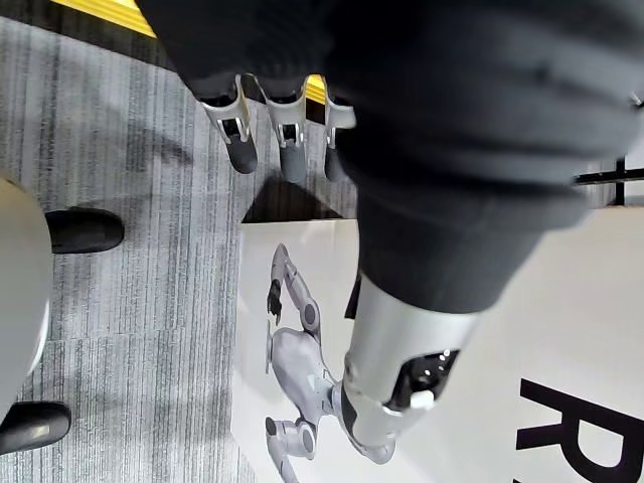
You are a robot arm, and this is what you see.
What's the distance to point <57, 47> from the camera position? I need it in cm.
Answer:
47 cm
What's the distance to point <307, 429> from the camera position? I need it in cm.
Answer:
41 cm
What's the distance to point <571, 370> from the camera position? I need it in cm.
Answer:
19 cm
What's the distance to point <423, 196> from the camera position? I need it in cm.
Answer:
6 cm
What's the distance to point <296, 109> from the camera position? I need it in cm.
Answer:
14 cm
What's the distance to point <166, 390> from the camera position? I need it in cm.
Answer:
57 cm
